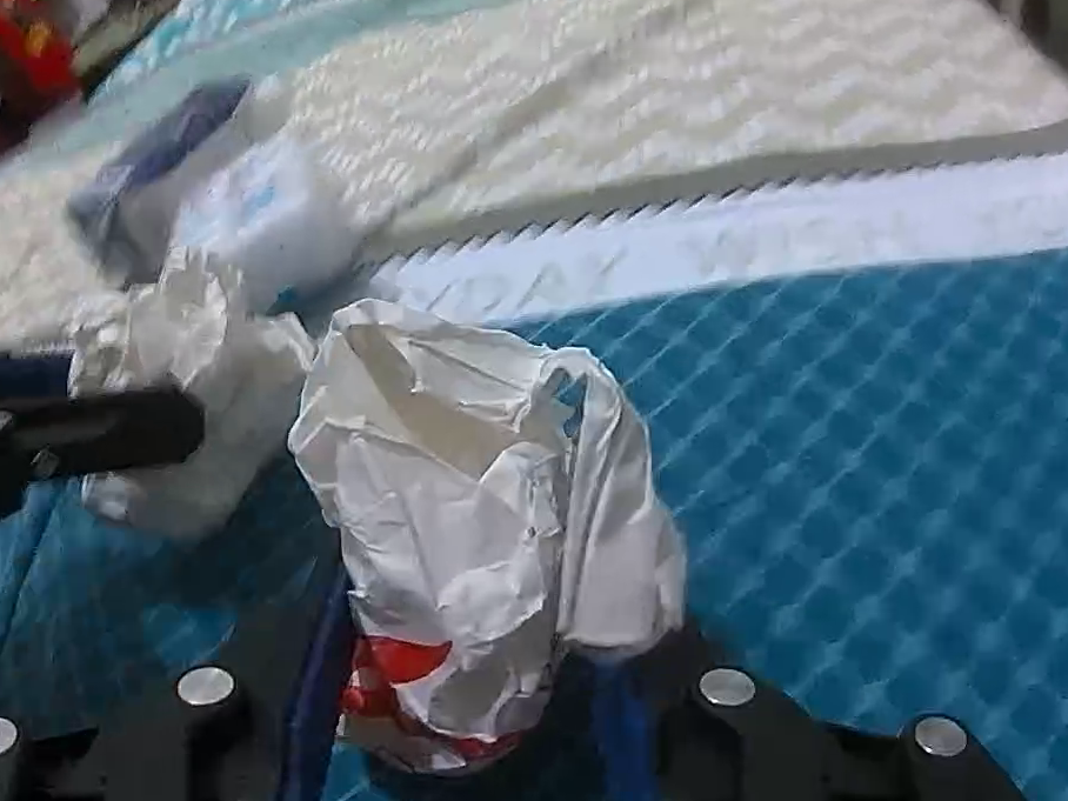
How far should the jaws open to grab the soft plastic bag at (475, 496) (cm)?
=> 4.3 centimeters.
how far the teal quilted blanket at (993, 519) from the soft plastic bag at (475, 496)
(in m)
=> 0.108 meters.
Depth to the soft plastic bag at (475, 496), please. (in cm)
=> 9.5 centimeters.
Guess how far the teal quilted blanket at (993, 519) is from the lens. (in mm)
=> 116 millimeters.
